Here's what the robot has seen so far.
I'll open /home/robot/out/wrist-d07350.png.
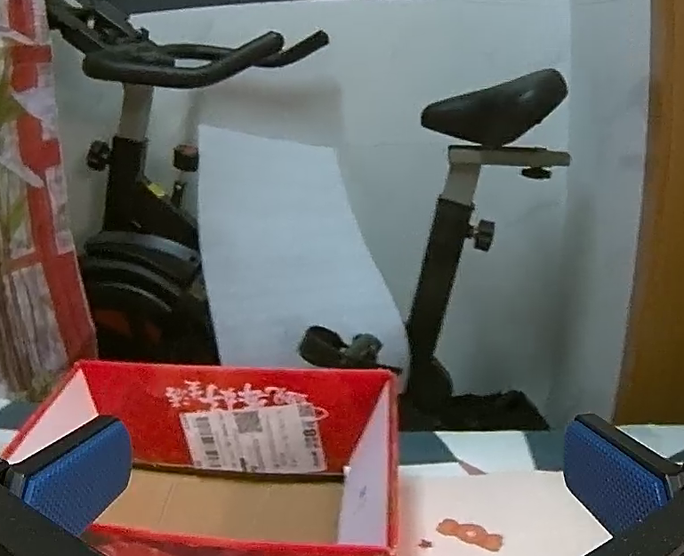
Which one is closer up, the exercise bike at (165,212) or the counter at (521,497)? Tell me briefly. The counter, it seems.
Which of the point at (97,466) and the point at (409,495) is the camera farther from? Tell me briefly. Probably the point at (409,495).
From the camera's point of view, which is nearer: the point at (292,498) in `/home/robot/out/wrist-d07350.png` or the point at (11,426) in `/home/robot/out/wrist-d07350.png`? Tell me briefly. Should be the point at (292,498) in `/home/robot/out/wrist-d07350.png`.
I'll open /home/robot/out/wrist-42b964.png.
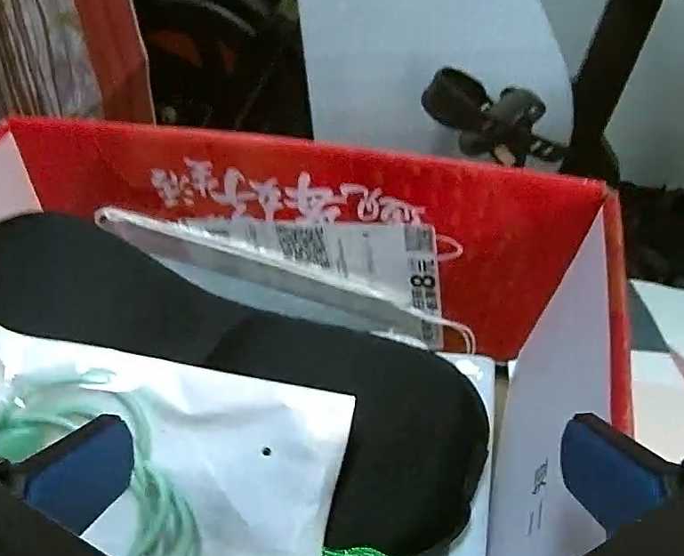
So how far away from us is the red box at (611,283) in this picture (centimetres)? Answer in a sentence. I'd say 22.5 centimeters.
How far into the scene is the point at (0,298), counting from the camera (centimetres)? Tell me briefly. About 23.6 centimeters.
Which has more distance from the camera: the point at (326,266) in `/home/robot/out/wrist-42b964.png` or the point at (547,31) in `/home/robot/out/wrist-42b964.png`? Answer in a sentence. The point at (547,31) in `/home/robot/out/wrist-42b964.png` is the farther one.
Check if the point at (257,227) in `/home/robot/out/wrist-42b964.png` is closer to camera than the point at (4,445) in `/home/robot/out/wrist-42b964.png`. no
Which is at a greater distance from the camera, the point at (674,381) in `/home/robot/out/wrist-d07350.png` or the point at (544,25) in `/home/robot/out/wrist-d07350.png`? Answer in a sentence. The point at (544,25) in `/home/robot/out/wrist-d07350.png` is deeper.
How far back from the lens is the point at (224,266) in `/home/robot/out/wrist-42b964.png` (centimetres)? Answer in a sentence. The point at (224,266) in `/home/robot/out/wrist-42b964.png` sits about 33.6 centimeters away.
